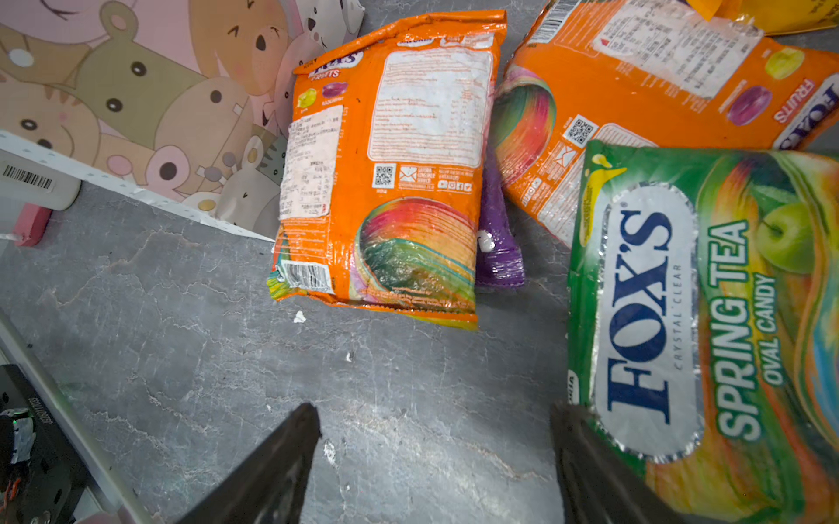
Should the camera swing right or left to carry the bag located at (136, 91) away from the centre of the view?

Right

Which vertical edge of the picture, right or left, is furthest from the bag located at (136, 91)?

Right

